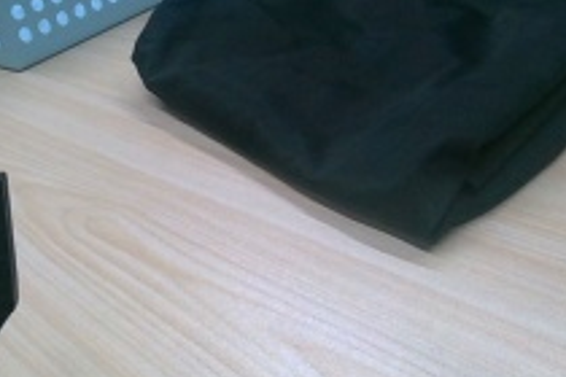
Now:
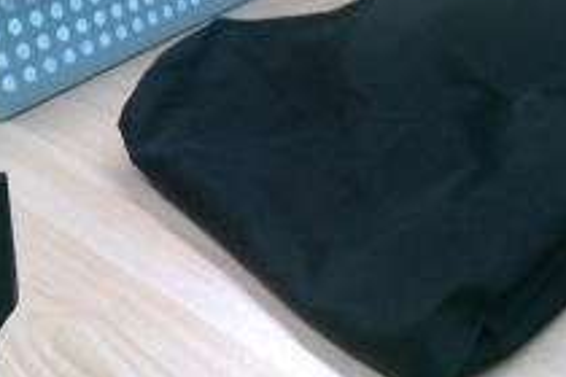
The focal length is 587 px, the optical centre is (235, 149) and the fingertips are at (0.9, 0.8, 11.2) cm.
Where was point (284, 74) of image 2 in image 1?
[282, 7]
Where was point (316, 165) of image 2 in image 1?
[315, 75]
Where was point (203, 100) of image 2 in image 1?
[209, 32]
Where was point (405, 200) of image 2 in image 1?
[395, 96]
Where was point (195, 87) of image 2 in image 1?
[201, 21]
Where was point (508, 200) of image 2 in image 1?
[484, 82]
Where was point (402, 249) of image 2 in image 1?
[393, 128]
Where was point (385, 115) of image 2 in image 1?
[375, 35]
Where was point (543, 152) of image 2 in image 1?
[515, 45]
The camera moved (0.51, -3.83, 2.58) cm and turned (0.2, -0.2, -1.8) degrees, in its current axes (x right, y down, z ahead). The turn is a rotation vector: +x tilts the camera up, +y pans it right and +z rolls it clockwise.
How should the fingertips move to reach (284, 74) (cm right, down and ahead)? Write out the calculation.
Same point in image 1: (282, 7)
Lens distortion: small
With the camera's turn undone = (282, 7) rotated by (-0.2, 0.2, 1.8) degrees = (288, 11)
Parallax in y = 11 − 74 = -63 px
Pixels from centre = 11 − 149 = -138 px
Depth = (focal length × move down − pixels from centre × move ahead) ÷ parallax = (587 × (-3.83) − (-138) × 2.58) ÷ (-63) = (-2248.21 − (-356.04)) ÷ (-63) = -1892.17 ÷ (-63) = 30.0 cm
Right of the camera = (x − centre x) × depth ÷ focal length = (284 − 235) × 30.0 ÷ 587 = 2.5 cm
Down from the camera = (y − centre y) × depth ÷ focal length = (74 − 149) × 30.0 ÷ 587 = -3.8 cm
Offset = (right, down, depth) − fingertips = (2.5, -3.8, 30.0) − (0.9, 0.8, 11.2) = (1.6, -4.6, 18.8) cm
Between the fingers? no
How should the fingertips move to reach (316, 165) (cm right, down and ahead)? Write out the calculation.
Same point in image 1: (315, 75)
Lens distortion: small
With the camera's turn undone = (315, 75) rotated by (-0.2, 0.2, 1.8) degrees = (319, 80)
Parallax in y = 80 − 165 = -85 px
Pixels from centre = 80 − 149 = -69 px
Depth = (focal length × move down − pixels from centre × move ahead) ÷ parallax = (587 × (-3.83) − (-69) × 2.58) ÷ (-85) = (-2248.21 − (-178.02)) ÷ (-85) = -2070.19 ÷ (-85) = 24.4 cm
Right of the camera = (x − centre x) × depth ÷ focal length = (316 − 235) × 24.4 ÷ 587 = 3.4 cm
Down from the camera = (y − centre y) × depth ÷ focal length = (165 − 149) × 24.4 ÷ 587 = 0.7 cm
Offset = (right, down, depth) − fingertips = (3.4, 0.7, 24.4) − (0.9, 0.8, 11.2) = (2.5, -0.1, 13.2) cm
Between the fingers? no
